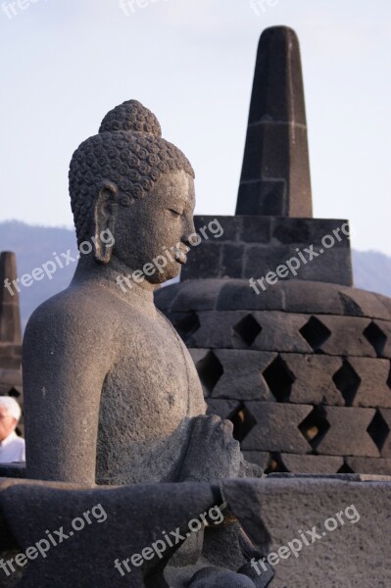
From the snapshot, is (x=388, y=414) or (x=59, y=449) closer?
(x=59, y=449)

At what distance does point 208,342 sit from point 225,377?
1.06ft

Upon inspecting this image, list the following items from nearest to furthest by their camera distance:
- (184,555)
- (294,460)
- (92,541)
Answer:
(92,541)
(184,555)
(294,460)

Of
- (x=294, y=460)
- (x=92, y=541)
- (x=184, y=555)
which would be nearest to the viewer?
(x=92, y=541)

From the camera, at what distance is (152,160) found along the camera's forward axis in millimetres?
6696

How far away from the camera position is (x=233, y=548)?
656 cm

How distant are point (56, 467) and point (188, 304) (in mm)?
8922

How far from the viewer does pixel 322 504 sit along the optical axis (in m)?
5.33

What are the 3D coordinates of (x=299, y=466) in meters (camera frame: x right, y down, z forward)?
(0.72, 1.20, 13.73)

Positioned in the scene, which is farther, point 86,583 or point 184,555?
point 184,555

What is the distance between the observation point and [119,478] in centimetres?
624

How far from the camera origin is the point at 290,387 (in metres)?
14.2

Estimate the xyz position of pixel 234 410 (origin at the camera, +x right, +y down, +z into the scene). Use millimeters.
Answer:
(279, 828, 14097)

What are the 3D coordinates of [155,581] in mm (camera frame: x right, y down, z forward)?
(-113, 806, 5539)

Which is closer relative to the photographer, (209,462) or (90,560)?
(90,560)

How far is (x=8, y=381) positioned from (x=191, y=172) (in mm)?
17928

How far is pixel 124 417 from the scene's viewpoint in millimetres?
6240

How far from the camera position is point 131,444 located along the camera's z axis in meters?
6.26

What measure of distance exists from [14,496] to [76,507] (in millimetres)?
180

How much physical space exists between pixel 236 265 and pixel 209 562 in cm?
878

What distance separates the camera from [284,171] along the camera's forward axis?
15832mm

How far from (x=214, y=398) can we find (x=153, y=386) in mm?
7846

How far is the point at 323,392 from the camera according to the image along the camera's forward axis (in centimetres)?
1420
